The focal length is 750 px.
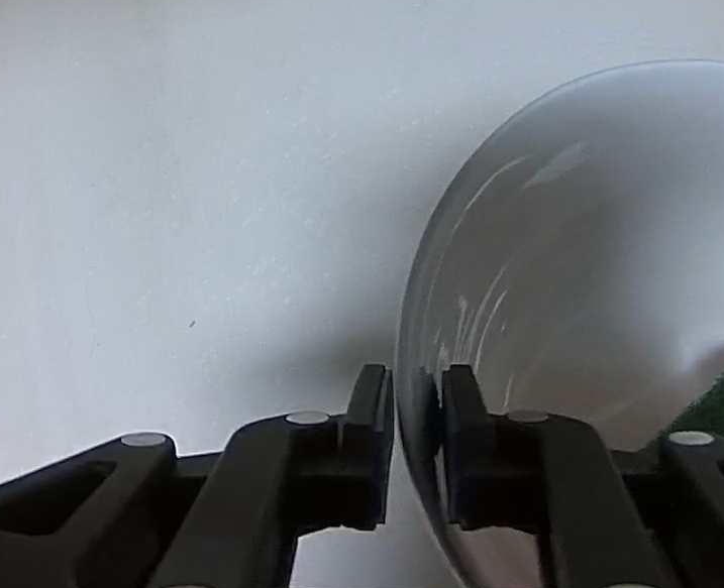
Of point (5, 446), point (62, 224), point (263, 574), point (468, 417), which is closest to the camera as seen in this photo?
point (263, 574)

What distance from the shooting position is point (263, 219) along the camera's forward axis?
0.757ft

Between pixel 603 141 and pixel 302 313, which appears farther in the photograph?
pixel 302 313

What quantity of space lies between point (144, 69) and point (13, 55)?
0.06 meters

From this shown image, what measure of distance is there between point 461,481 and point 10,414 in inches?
6.21

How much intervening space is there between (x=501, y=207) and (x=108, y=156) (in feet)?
0.45

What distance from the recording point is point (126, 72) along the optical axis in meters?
0.26

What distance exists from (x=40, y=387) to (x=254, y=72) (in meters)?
0.13

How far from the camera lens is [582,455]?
9.0cm

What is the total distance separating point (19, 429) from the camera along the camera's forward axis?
0.666ft

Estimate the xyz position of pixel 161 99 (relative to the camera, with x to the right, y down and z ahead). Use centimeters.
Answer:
(-7.1, -6.7, 25.2)

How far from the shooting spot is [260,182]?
23.7cm

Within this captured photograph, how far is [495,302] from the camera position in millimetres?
183

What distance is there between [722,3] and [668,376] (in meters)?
0.18

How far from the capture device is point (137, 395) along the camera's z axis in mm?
207

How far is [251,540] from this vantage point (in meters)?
0.07

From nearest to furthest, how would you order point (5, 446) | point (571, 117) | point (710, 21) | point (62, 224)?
point (571, 117) < point (5, 446) < point (62, 224) < point (710, 21)

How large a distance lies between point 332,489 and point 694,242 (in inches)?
5.29

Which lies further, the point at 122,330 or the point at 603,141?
the point at 122,330

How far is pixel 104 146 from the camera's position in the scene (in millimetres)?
244

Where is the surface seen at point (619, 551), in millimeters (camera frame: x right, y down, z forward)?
(24, 25, 67)

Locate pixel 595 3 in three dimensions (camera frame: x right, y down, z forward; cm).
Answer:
(9.1, -11.3, 27.0)

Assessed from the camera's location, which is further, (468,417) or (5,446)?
(5,446)
